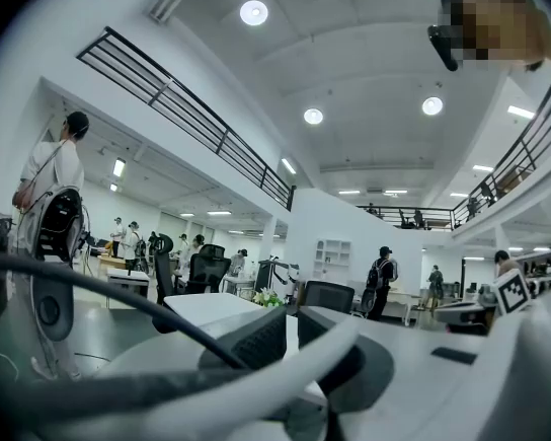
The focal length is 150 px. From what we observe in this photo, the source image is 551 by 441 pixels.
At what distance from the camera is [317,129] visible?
17.253 feet

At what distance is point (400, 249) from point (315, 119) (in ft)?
14.152

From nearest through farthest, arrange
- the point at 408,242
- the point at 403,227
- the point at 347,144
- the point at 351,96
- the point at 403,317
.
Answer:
1. the point at 403,317
2. the point at 408,242
3. the point at 351,96
4. the point at 403,227
5. the point at 347,144

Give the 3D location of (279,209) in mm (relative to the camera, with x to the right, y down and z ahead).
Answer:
(107, -348, 4721)

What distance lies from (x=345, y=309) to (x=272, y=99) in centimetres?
554.1

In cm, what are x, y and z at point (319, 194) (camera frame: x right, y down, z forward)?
(145.6, -89.2, 490.3)

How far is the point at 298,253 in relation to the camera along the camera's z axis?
178.97 inches

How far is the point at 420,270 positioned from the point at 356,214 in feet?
7.583

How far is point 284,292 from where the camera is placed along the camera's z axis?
342.4 cm

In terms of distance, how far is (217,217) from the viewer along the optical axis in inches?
216.83

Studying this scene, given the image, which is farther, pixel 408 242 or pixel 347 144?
pixel 347 144

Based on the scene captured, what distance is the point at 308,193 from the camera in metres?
5.170

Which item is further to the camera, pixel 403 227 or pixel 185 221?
pixel 185 221

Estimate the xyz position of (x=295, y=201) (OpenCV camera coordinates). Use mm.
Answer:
(702, -696, 5404)

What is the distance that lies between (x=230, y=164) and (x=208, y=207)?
8.212 feet

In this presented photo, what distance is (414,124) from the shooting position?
3.319m

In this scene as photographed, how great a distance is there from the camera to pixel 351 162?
634.6cm

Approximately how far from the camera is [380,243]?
3.413 meters

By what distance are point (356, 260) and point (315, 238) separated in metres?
1.325

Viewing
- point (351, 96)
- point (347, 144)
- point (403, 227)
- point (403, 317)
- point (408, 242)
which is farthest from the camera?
point (347, 144)

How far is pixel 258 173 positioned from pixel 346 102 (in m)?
3.586

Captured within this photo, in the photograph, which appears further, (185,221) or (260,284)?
(185,221)

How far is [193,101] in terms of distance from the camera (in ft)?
8.165
